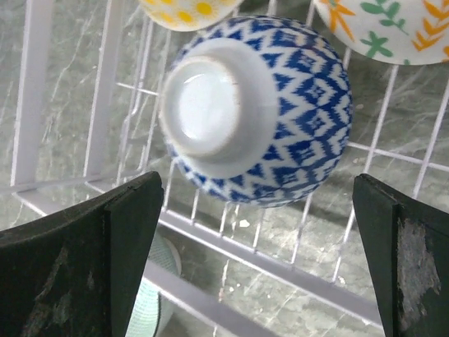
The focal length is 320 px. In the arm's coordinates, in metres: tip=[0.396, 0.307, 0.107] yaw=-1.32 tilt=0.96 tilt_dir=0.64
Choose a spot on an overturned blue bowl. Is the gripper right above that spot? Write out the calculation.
Overturned blue bowl: at (271, 102)
Where the gripper would land: (268, 175)
Offset right in the image ≈ 0.005 m
Offset up in the image ≈ 0.035 m
Image right, in the arm's axes = (cos(yaw), sin(yaw)) = (cos(-1.32), sin(-1.32)) = (0.248, -0.969)
Image up, in the arm's axes = (-sin(yaw), cos(yaw)) = (0.969, 0.248)
Move = offset right · image right + offset up · image up = 0.005 · (0.248, -0.969) + 0.035 · (0.969, 0.248) = (0.035, 0.004) m
New position = tip + move = (0.396, 0.307) + (0.035, 0.004) = (0.431, 0.311) m
Length of the move = √(0.035² + 0.004²) = 0.035 m
Lined up (within 0.02 m)? 0.035 ≥ 0.02, so no
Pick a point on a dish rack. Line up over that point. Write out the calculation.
Dish rack: at (33, 69)
Where the gripper would land: (268, 175)
Offset right in the image ≈ -0.165 m
Offset up in the image ≈ 0.062 m
Image right, in the arm's axes = (cos(yaw), sin(yaw)) = (cos(-1.32), sin(-1.32)) = (0.248, -0.969)
Image up, in the arm's axes = (-sin(yaw), cos(yaw)) = (0.969, 0.248)
Move = offset right · image right + offset up · image up = -0.165 · (0.248, -0.969) + 0.062 · (0.969, 0.248) = (0.019, 0.175) m
New position = tip + move = (0.396, 0.307) + (0.019, 0.175) = (0.415, 0.482) m
Length of the move = √(0.019² + 0.175²) = 0.176 m
Already lined up (within 0.02 m)? 0.176 ≥ 0.02, so no
